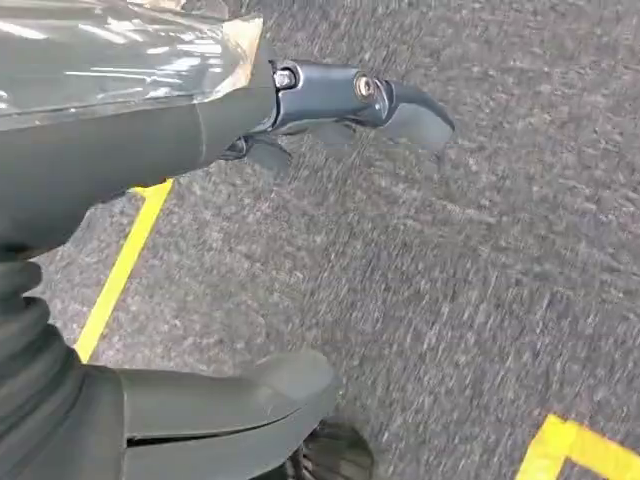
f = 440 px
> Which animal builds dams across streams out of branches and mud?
The beaver.
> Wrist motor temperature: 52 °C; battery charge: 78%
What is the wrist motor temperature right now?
The wrist motor is at 52 °C.
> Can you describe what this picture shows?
Dark grey robot parts, including a jointed finger and a section with clear plastic over it, are seen above a grey carpet marked with yellow tape.
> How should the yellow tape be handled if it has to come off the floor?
Lift one end and peel it back slowly at a low angle so it doesn't tear or pull at the fibres.
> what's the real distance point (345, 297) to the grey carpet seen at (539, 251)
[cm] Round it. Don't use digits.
Nineteen centimetres.
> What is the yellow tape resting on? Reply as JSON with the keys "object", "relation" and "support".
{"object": "yellow tape", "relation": "on", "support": "carpeted floor"}
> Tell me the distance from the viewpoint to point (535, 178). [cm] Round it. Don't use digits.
Thirty-nine centimetres.
